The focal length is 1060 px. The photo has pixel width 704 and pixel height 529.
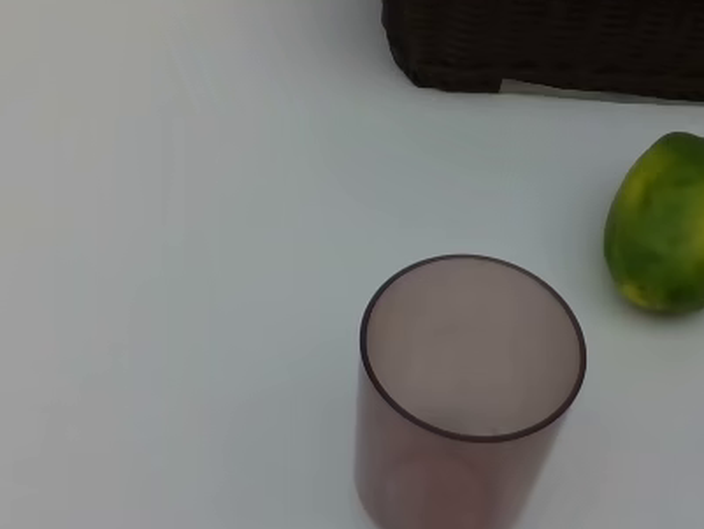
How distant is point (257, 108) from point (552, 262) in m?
0.16

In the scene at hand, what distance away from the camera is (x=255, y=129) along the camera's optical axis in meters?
0.52

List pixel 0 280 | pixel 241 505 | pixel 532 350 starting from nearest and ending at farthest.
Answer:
pixel 532 350 → pixel 241 505 → pixel 0 280

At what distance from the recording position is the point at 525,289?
0.35 meters

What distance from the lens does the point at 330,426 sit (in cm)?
41.9

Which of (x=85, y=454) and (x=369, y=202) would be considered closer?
(x=85, y=454)

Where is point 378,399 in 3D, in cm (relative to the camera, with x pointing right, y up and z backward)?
(0.8, -4.0, -31.5)

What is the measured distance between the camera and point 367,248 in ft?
1.56

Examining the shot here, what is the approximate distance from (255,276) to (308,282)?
0.02m

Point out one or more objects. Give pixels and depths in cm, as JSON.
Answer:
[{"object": "translucent mauve cup", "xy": [467, 401], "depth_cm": 38.3}, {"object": "dark basket", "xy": [639, 14], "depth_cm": 49.1}, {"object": "green fruit", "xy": [687, 222], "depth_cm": 42.5}]

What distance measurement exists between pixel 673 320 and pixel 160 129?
0.25 meters

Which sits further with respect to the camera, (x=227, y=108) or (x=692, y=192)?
(x=227, y=108)

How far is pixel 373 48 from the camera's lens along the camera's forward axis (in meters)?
0.56

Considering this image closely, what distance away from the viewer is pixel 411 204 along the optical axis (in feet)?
1.62

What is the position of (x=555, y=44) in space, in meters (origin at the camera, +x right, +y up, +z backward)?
(0.097, 0.104, -0.510)

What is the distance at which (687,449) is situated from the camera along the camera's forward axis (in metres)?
0.42

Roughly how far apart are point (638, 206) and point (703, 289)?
4.3cm

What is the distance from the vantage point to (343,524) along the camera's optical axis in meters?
0.39
